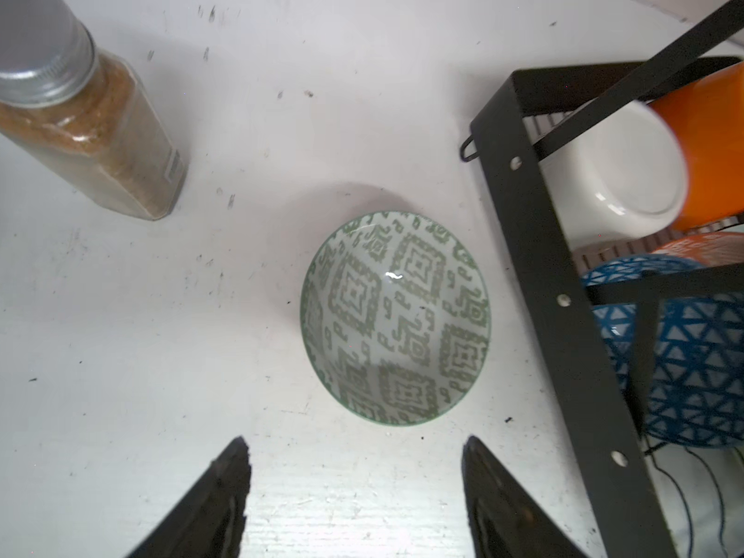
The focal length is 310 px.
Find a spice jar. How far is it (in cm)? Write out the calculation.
Pixel: (65, 99)
Edge pixels: (17, 144), (107, 53)
Apparent span = sqrt((107 - 17)^2 + (144 - 53)^2) = 128 px
Physical span ≈ 5.4 cm
Depth = focal length * physical span / apparent span = 310 * 5.4 / 128 = 13.1 cm
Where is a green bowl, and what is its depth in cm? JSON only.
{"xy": [394, 301], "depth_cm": 23.5}
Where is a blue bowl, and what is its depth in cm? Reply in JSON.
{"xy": [725, 384], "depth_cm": 20.4}
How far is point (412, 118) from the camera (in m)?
0.282
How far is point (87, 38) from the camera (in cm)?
12.4
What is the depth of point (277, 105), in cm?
25.5
